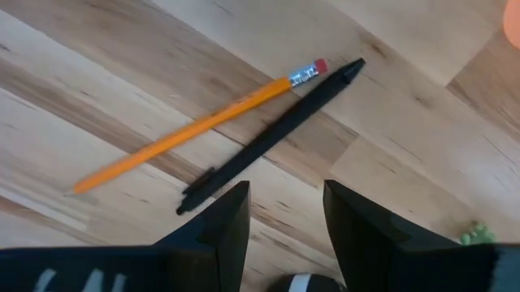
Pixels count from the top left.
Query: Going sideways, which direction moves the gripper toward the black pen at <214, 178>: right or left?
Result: left
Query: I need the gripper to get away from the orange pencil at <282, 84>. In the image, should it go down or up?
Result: down
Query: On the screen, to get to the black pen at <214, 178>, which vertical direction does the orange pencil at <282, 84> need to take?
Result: down
